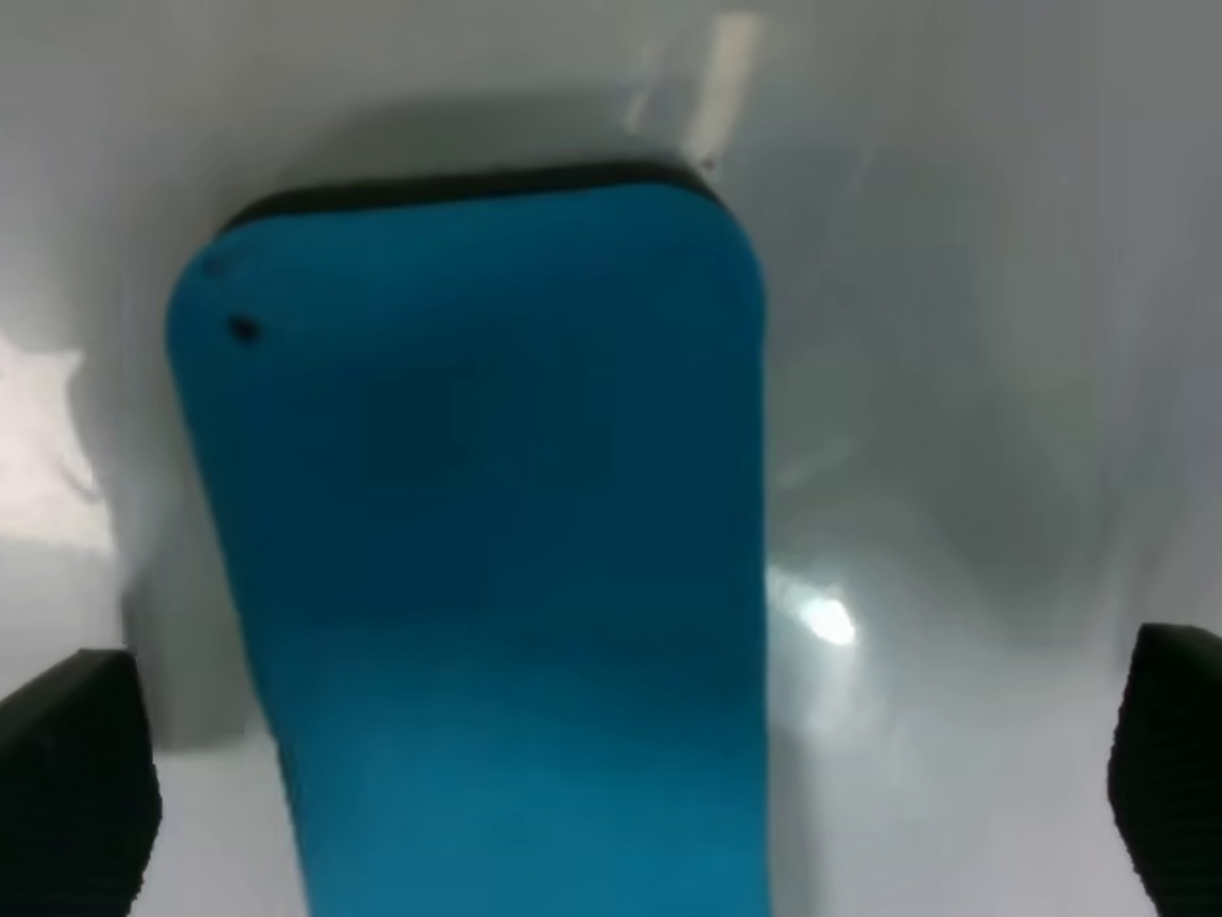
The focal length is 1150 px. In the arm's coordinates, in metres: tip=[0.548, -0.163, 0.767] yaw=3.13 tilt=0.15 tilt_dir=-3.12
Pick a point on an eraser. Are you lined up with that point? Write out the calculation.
Eraser: pixel (478, 554)
Spot straight below the gripper: (651, 759)
Offset right in the picture ~ -0.017 m
Offset up in the picture ~ 0.025 m
Picture right, in the arm's axes = (cos(yaw), sin(yaw)) = (cos(3.13), sin(3.13)) = (-1.000, 0.012)
Picture up, in the arm's axes = (-sin(yaw), cos(yaw)) = (-0.012, -1.000)
Move = offset right * picture right + offset up * picture up = -0.017 * (-1.000, 0.012) + 0.025 * (-0.012, -1.000) = (0.017, -0.025) m
Target = tip + move = (0.548, -0.163) + (0.017, -0.025) = (0.565, -0.188) m
Distance to move = sqrt(0.017**2 + (-0.025)**2) = 0.030 m
Lined up (within 0.02 m)? 0.030 >= 0.02, so no
